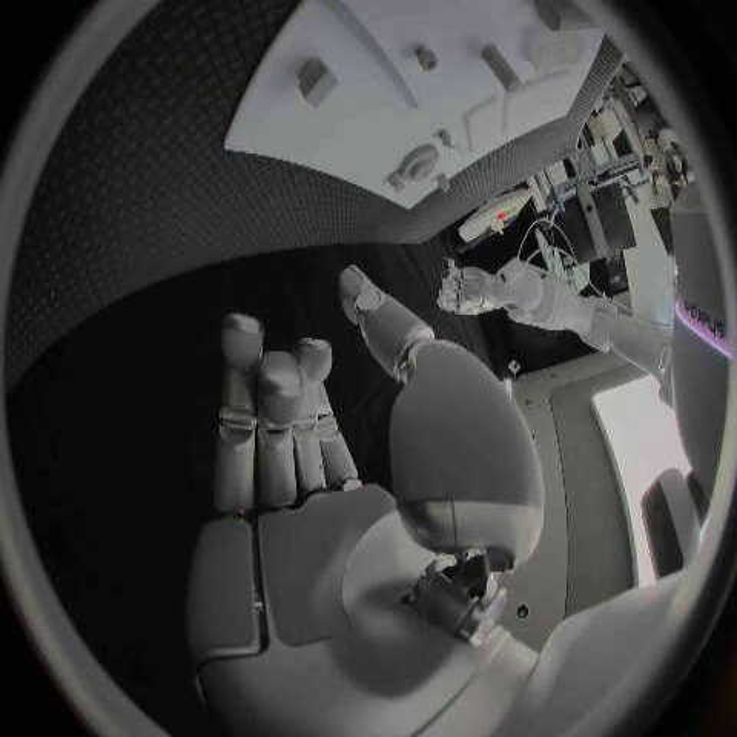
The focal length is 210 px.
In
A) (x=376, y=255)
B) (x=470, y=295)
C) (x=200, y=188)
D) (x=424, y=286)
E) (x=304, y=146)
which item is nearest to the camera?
(x=200, y=188)

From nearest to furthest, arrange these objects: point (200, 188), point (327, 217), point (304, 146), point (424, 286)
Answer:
point (200, 188) < point (304, 146) < point (327, 217) < point (424, 286)

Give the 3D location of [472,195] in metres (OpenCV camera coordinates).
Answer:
(0.315, -0.397, 0.468)

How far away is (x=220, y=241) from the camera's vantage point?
189 millimetres

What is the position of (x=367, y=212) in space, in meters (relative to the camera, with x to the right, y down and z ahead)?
(0.009, -0.228, 0.339)

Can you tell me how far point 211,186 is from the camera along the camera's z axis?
0.402ft

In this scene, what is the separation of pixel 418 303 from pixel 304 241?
1.227 m

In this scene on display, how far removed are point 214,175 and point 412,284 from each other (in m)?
1.433

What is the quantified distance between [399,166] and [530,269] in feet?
1.052

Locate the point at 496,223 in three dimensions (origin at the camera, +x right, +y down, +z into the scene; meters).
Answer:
(1.130, -0.976, 1.368)

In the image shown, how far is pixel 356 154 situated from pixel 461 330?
7.016 feet

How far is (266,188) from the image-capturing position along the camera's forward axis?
16.7 cm

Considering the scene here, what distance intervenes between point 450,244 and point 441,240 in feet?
0.902

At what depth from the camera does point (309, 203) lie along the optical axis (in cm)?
23.2

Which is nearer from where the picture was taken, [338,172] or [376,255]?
[338,172]

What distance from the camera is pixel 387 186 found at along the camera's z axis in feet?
0.910

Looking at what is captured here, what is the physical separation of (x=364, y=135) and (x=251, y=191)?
12.3 cm

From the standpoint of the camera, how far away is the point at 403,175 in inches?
9.66

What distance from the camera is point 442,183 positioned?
0.983ft

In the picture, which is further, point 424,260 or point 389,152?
point 424,260

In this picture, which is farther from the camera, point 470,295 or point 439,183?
point 470,295

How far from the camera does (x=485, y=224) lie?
1378mm

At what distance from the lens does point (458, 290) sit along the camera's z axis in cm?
39.6
